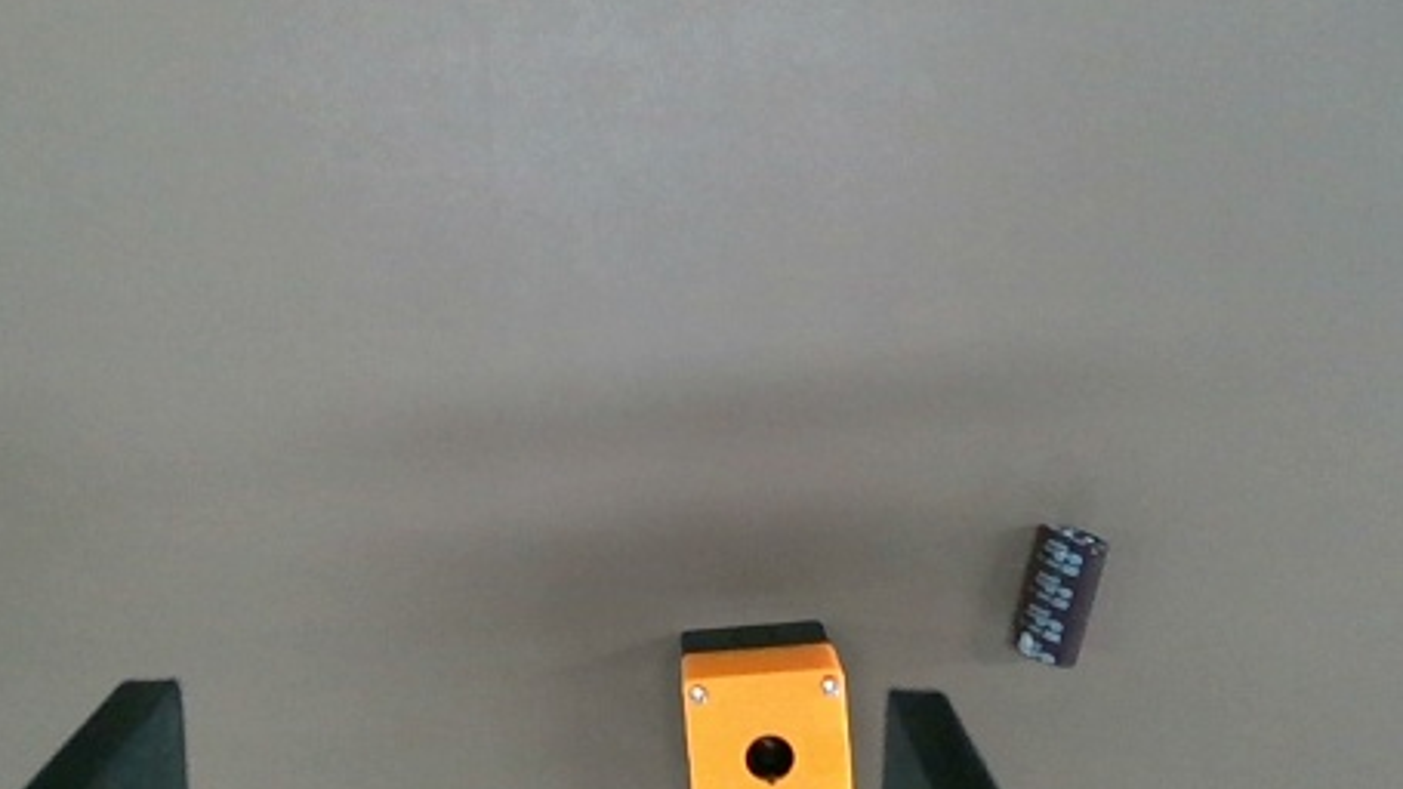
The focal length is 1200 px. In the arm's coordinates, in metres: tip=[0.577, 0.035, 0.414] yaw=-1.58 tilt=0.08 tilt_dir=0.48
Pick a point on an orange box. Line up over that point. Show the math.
Orange box: pixel (763, 682)
Where the gripper would land: (628, 370)
Error right in the image ≈ 0.060 m
Error up in the image ≈ -0.134 m
Image right, in the arm's axes = (cos(yaw), sin(yaw)) = (cos(-1.58), sin(-1.58)) = (-0.009, -1.000)
Image up, in the arm's axes = (-sin(yaw), cos(yaw)) = (1.000, -0.009)
Move = error right × image right + error up × image up = 0.060 × (-0.009, -1.000) + (-0.134) × (1.000, -0.009) = (-0.135, -0.059) m
New position = tip + move = (0.577, 0.035) + (-0.135, -0.059) = (0.442, -0.024) m
Length of the move = √((-0.135)² + (-0.059)²) = 0.147 m
Lined up already (within 0.02 m)? 0.147 ≥ 0.02, so no
